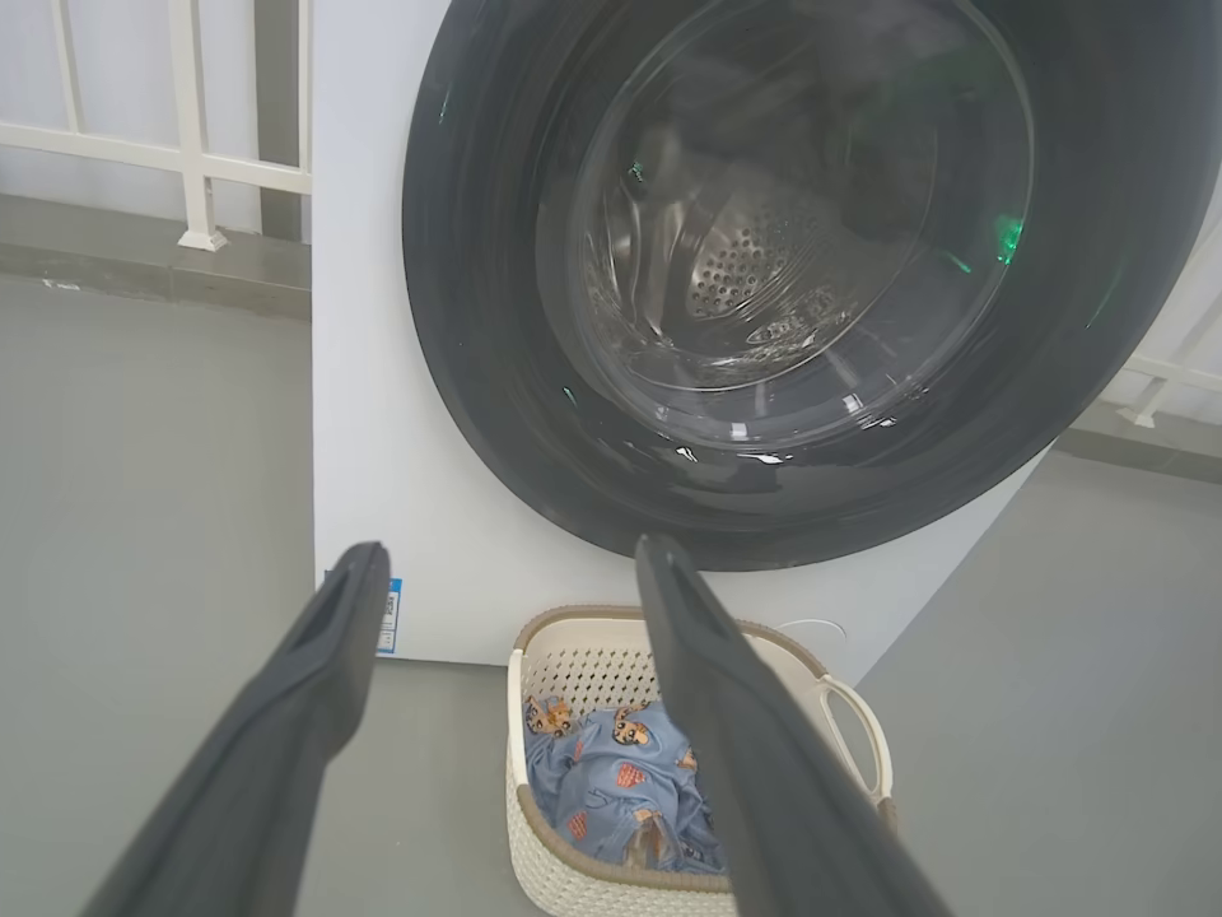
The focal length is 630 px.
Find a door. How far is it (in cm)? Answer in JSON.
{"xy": [480, 319], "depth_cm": 38.3}
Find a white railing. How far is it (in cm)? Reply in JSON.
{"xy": [186, 129], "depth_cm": 101.4}
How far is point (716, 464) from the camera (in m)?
0.460
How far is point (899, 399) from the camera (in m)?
0.461
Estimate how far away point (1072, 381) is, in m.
0.410
